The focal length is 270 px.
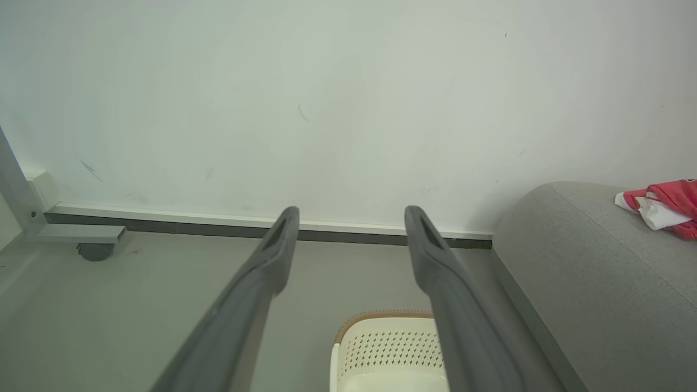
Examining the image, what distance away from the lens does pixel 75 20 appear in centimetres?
42.9

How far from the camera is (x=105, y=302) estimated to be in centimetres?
51.1

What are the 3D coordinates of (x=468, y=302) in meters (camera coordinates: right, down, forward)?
(0.033, 0.026, 0.072)

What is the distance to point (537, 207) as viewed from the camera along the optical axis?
612 mm

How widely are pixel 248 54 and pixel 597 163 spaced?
970mm

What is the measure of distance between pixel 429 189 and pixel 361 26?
422mm

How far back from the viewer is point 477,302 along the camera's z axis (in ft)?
0.234

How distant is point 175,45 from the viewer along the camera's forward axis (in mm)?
474

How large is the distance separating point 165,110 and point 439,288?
2.113 ft

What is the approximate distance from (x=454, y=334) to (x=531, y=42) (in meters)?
0.719

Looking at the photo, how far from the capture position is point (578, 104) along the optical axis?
64.1 centimetres

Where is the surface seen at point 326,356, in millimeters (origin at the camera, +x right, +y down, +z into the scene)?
(-44, 297, 519)

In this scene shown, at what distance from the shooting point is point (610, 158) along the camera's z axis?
2.442 feet

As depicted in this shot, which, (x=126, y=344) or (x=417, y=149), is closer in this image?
(x=126, y=344)

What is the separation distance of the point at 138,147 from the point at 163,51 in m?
0.213

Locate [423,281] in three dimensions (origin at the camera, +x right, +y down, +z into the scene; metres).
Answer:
(0.026, 0.026, 0.092)

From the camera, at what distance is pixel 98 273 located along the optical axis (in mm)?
555

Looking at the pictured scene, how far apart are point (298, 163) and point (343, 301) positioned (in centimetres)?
34.6

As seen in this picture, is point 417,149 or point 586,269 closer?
point 586,269

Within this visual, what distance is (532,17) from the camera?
1.715 feet
